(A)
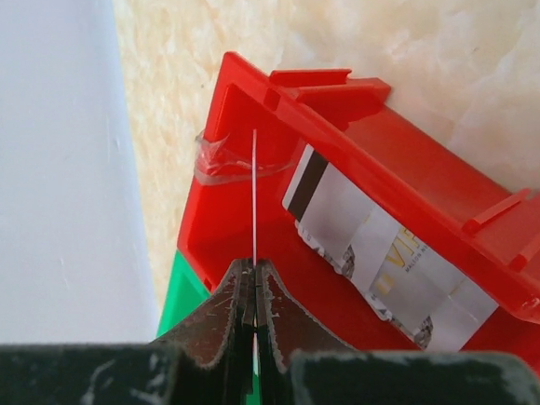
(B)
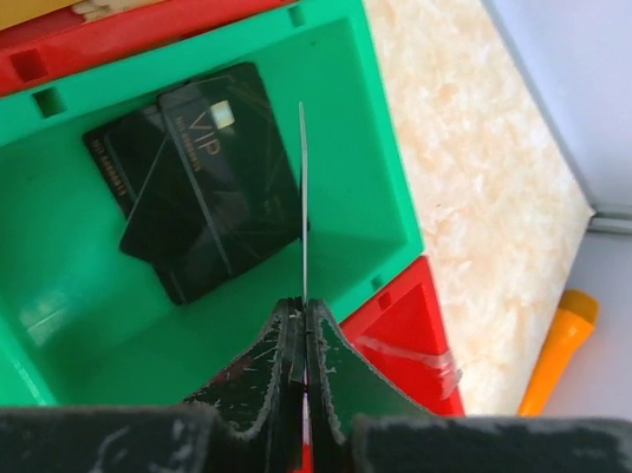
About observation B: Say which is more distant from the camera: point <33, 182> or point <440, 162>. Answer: Point <440, 162>.
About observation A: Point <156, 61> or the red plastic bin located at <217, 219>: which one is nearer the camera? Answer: The red plastic bin located at <217, 219>.
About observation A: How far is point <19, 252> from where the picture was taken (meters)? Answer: 0.401 meters.
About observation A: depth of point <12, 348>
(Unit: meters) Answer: 0.034 meters.
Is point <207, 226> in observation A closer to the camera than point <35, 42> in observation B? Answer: Nope.
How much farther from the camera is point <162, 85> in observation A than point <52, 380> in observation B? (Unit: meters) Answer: 0.184 meters.
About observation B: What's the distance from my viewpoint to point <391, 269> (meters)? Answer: 0.228 meters.
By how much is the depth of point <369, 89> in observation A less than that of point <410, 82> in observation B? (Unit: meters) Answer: 0.162 meters.
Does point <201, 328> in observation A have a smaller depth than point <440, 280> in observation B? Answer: Yep.
